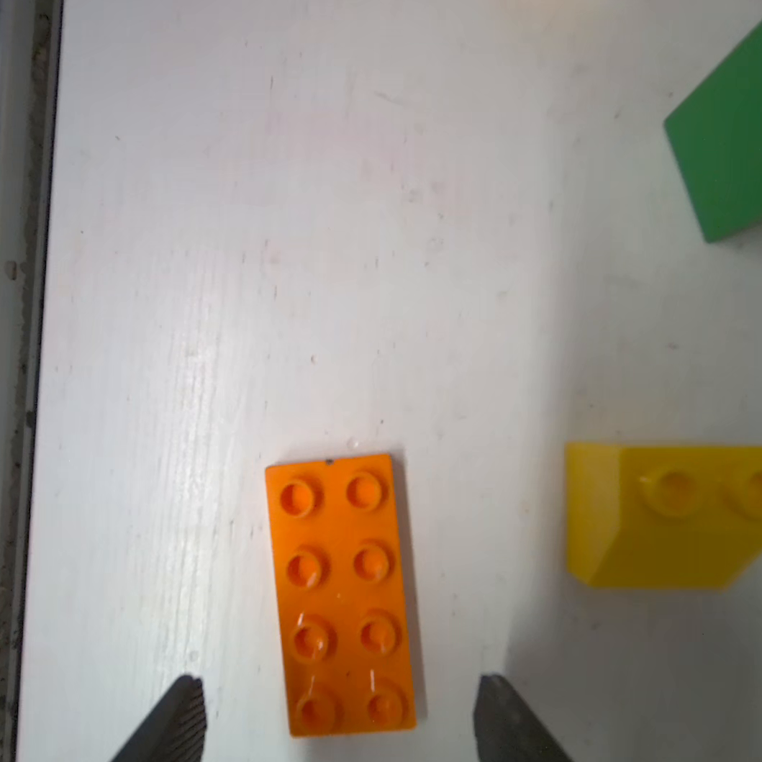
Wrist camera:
In this image, is the flat orange brick narrower than 1.8 centimetres?

no

Along the viewing direction, how far away is the flat orange brick, in cm? No need to be exact. Don't use digits.

twelve centimetres

